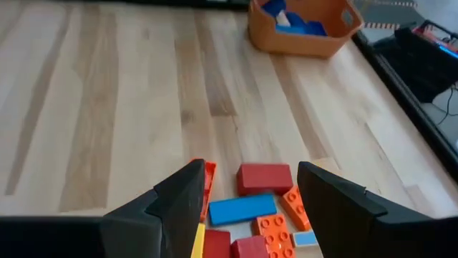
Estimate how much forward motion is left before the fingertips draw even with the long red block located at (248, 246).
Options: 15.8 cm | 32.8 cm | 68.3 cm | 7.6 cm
7.6 cm

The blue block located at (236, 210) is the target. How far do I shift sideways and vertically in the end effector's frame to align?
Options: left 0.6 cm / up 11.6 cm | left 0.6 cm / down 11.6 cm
left 0.6 cm / down 11.6 cm

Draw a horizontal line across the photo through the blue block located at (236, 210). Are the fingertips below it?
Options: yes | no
no

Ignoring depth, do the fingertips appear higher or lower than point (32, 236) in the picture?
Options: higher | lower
higher

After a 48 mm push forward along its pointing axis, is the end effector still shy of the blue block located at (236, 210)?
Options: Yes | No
Yes

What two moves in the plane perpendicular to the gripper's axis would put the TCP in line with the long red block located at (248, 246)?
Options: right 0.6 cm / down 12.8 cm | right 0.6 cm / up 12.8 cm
right 0.6 cm / down 12.8 cm

